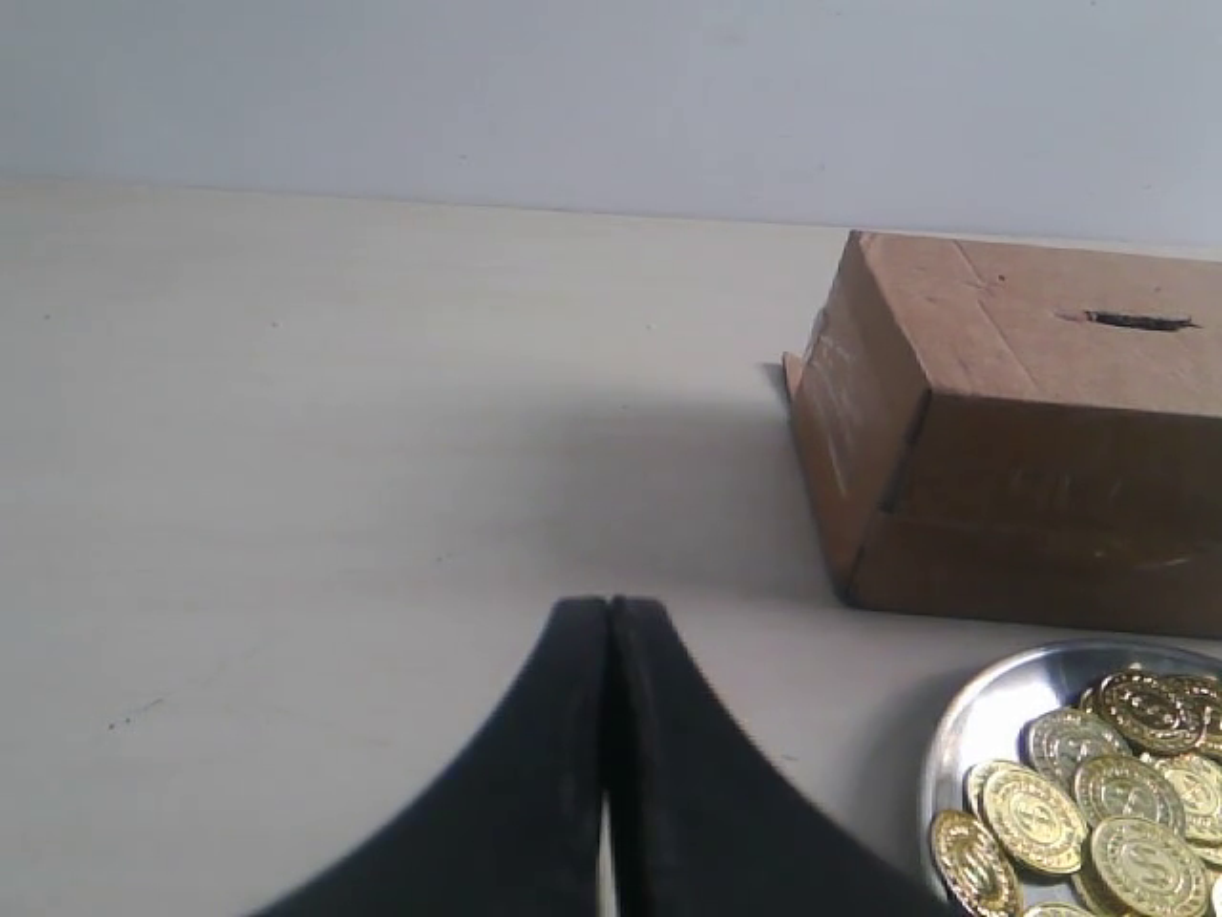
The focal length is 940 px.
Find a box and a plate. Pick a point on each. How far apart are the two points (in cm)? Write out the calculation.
Box: pixel (1007, 409), depth: about 31.6 cm
Plate: pixel (1041, 679), depth: about 34.0 cm
Gap in the image plane: about 9.9 cm
Depth gap = 34.0 - 31.6 = 2.4 cm
Distance = sqrt(gap in the image plane^2 + depth gap^2) = sqrt(9.9^2 + 2.4^2) = 10.2 cm
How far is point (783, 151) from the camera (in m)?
0.67
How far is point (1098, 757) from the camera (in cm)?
31.8
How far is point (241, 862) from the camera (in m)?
0.27
